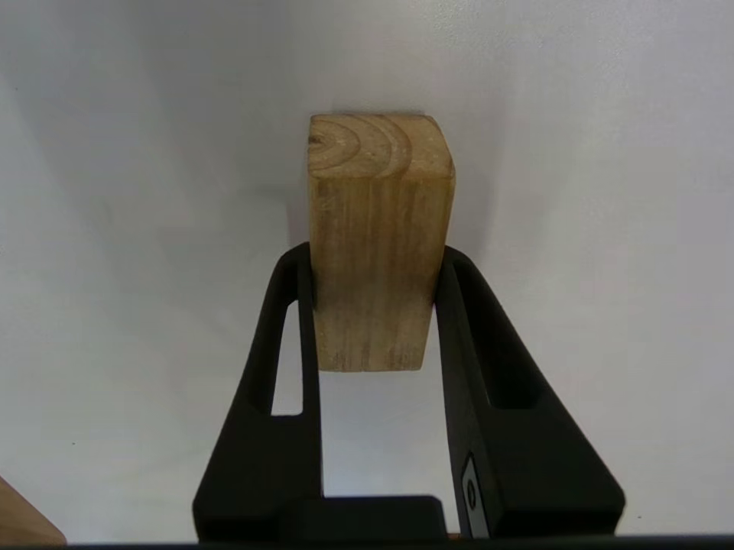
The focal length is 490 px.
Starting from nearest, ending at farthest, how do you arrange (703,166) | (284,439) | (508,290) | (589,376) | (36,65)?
(284,439) → (36,65) → (703,166) → (508,290) → (589,376)

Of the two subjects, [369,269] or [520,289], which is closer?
[369,269]

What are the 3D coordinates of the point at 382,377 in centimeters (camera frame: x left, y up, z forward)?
(-0.6, -3.8, 18.3)

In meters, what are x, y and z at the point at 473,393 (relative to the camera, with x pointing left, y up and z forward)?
(-0.017, -0.019, 0.079)

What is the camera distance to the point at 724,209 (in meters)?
0.148

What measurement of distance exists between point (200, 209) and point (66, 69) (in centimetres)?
4.3

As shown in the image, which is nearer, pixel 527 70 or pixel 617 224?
pixel 527 70

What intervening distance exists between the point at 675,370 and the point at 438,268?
0.145m

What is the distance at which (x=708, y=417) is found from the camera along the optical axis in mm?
223

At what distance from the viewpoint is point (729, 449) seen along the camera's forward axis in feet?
0.805

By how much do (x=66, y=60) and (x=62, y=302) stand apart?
76mm

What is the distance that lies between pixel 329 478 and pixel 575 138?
0.179m

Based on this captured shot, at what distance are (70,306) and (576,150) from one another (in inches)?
6.02

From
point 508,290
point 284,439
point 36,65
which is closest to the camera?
point 284,439

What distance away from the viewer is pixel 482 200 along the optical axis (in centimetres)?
13.7

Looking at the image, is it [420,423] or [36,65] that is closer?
[36,65]

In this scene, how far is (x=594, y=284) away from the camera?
6.40 inches

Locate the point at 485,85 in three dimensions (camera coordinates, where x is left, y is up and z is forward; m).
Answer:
(-0.027, 0.044, 0.117)

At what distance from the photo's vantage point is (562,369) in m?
0.191

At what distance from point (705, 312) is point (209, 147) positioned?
17.3 cm

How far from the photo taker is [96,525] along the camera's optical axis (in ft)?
0.800

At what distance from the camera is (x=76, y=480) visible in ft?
0.702

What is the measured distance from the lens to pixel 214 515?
2.40 inches
